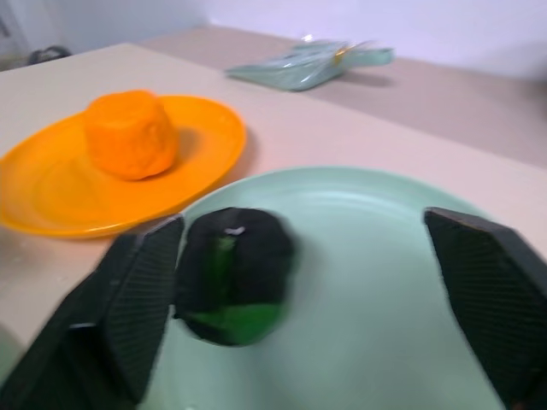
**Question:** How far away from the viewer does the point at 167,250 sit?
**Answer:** 8.5 centimeters

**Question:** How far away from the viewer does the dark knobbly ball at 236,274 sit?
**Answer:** 14.0 centimeters

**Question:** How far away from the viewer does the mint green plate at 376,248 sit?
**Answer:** 17.8 centimeters

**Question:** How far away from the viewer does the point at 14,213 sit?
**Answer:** 22.5 centimeters

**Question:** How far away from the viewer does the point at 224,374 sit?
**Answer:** 13.6 centimeters

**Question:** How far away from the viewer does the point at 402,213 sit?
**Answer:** 19.0 centimeters

